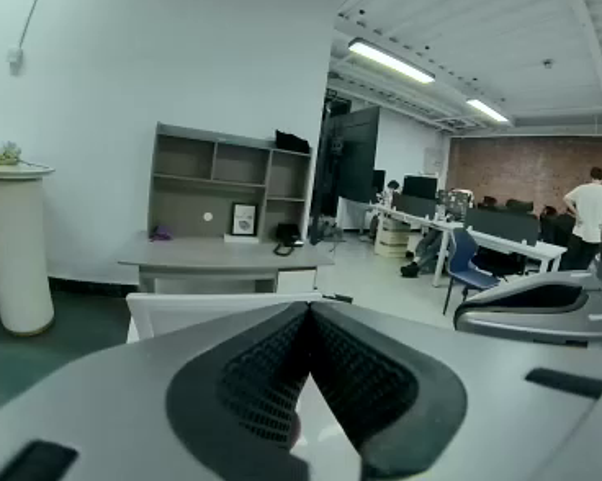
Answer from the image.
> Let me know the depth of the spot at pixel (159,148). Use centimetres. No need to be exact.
About 116 cm
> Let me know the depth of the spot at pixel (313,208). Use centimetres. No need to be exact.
About 206 cm
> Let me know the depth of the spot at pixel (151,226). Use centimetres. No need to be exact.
About 121 cm
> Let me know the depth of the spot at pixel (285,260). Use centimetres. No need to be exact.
About 125 cm
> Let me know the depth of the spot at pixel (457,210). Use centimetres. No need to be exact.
About 268 cm
